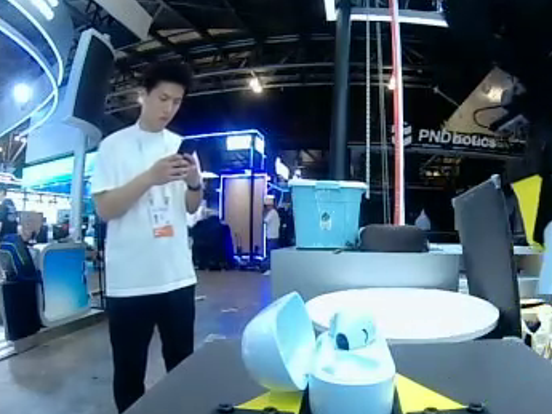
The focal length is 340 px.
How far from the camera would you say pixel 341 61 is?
112.84 inches

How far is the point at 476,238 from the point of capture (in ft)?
3.503

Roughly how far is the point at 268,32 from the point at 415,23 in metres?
2.755

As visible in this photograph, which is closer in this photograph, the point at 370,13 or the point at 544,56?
the point at 544,56

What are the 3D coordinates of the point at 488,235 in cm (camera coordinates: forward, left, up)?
(94.3, -69.1, -8.1)

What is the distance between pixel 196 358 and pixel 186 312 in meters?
0.681

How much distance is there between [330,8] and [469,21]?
11.258 ft

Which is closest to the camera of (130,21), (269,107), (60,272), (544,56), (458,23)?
(544,56)

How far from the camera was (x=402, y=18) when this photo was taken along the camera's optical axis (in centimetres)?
282.9

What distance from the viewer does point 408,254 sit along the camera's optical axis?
1.347m

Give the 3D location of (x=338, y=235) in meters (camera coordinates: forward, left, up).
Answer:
(1.523, -0.285, -0.131)

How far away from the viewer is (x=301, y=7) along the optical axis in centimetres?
416.3

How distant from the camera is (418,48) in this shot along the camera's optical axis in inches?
160.08

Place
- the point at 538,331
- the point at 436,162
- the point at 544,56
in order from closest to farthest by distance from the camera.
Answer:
the point at 544,56, the point at 538,331, the point at 436,162

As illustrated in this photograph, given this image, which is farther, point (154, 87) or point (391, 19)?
point (391, 19)

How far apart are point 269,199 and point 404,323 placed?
5.020m

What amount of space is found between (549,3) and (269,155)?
5.840m

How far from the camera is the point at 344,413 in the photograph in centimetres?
7.6

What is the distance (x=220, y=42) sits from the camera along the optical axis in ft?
17.189

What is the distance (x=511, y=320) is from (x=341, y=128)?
2.308 metres

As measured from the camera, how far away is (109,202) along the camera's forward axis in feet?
3.432

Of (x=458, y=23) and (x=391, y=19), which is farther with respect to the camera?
(x=391, y=19)

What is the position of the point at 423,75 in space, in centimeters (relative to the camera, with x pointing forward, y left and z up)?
(478.8, -224.1, 219.8)
